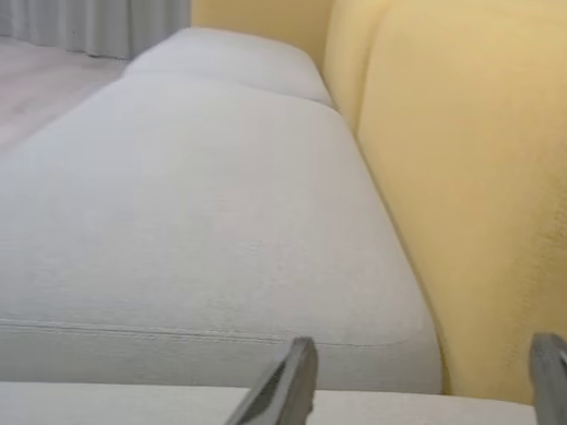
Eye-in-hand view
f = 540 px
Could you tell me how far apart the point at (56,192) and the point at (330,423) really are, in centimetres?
roughly 45.5cm
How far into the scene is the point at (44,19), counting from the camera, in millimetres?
Roughly 3518mm from the viewpoint.
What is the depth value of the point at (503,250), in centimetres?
Close to 49.5cm.
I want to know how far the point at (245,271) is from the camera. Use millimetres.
It's 568mm away.
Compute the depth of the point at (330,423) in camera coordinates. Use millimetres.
The point at (330,423) sits about 353mm away.
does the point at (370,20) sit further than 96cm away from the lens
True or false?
True.
